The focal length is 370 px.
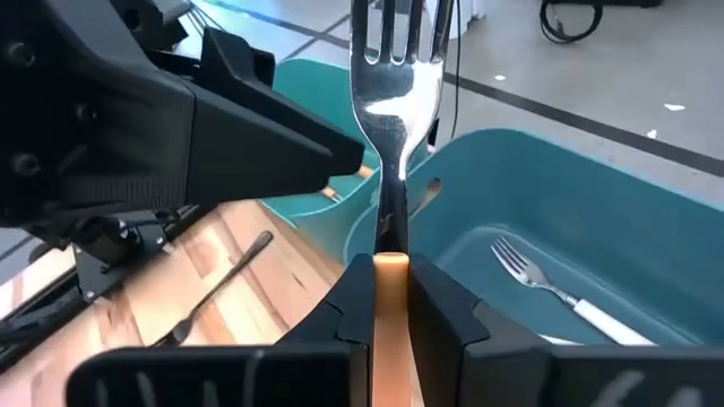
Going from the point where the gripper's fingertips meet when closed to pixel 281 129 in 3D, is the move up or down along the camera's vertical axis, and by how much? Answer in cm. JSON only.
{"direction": "up", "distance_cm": 4.0}

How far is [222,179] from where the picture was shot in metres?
0.099

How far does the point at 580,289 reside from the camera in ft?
1.045

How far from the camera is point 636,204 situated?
253mm

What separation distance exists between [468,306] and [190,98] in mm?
81

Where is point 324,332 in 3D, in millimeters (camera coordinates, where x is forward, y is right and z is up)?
(61, -6, -21)

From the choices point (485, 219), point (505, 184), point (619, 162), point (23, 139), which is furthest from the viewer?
point (619, 162)

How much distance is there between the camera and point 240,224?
505 mm

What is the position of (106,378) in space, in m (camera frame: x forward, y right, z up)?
(0.033, -0.023, -0.016)

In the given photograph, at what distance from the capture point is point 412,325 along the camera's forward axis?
9.4 cm

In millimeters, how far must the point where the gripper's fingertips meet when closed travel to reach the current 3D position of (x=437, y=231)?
255

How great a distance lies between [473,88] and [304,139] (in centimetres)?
195.1

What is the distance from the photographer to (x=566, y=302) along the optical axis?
0.317m

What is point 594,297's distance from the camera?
31.1cm

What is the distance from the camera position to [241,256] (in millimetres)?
469

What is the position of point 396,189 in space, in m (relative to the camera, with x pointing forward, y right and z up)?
(0.109, 0.011, 0.005)

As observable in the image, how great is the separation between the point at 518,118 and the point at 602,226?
1525mm

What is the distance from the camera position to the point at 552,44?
188.9cm

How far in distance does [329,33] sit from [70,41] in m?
2.945

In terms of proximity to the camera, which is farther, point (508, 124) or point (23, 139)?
point (508, 124)

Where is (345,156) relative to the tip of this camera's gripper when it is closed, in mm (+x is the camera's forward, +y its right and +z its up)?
(15, -15, 35)

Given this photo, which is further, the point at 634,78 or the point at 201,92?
the point at 634,78

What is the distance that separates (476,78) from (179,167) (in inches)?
80.31

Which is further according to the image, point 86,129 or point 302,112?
point 302,112

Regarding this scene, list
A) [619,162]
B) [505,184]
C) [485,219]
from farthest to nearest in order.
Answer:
[619,162] > [485,219] > [505,184]

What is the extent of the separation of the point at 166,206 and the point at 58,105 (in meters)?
0.035

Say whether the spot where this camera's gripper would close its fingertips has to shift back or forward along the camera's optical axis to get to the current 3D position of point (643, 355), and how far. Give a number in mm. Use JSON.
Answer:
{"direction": "back", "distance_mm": 75}
